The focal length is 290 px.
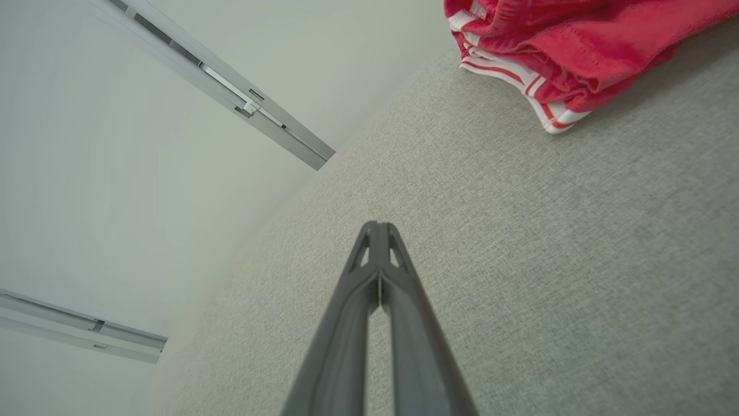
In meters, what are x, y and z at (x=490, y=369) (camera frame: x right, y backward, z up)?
(0.060, -0.137, -0.080)

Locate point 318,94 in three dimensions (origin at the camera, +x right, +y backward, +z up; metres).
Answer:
(-0.113, -0.671, 0.262)

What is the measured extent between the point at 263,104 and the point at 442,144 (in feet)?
1.818

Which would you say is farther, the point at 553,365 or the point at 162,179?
the point at 162,179

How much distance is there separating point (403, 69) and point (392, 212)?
53.3cm

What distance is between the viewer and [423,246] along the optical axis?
0.199 meters

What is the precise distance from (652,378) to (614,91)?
0.434ft

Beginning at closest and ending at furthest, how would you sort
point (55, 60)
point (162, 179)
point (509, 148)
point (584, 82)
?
point (584, 82), point (509, 148), point (55, 60), point (162, 179)

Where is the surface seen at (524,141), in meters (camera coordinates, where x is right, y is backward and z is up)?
(0.101, -0.183, 0.042)

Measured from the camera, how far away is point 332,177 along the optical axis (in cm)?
37.2

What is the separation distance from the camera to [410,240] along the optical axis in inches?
8.26

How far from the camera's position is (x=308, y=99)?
0.674 m

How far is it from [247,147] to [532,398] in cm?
73.6

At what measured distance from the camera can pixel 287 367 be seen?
23.9 cm

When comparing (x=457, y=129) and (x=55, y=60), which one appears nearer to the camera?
(x=457, y=129)

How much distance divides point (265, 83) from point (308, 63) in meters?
0.105

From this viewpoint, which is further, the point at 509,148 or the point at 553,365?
the point at 509,148

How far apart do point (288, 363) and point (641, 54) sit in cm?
30.3

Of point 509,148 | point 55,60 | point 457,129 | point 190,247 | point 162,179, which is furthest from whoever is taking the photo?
point 190,247

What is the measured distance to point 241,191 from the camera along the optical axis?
782mm

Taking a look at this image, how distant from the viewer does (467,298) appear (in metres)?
0.161

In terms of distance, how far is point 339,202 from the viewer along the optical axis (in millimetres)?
316

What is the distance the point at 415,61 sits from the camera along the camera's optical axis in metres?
0.653
